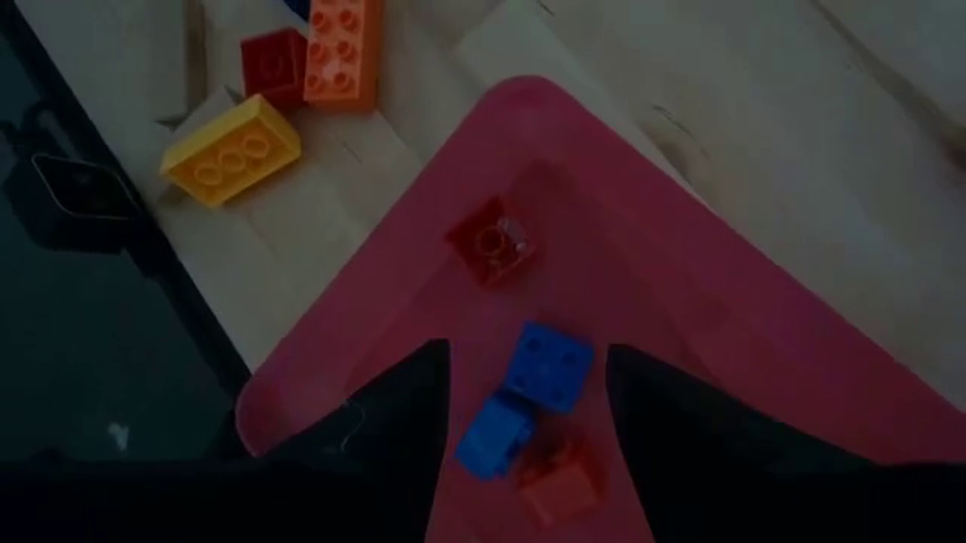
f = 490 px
OK, so which way does the red tray at (x=645, y=278) need to be slid to line up with the gripper, left or right in this view?
A. left B. right
=> A
Should the robot shift its gripper right or left to make more space between the gripper and the small red block at (x=273, y=52)?
A. left B. right
=> B
Look at the small red block at (x=273, y=52): is the small blue block at (x=551, y=362) to its left or its right in the photo?
A. left B. right
=> B
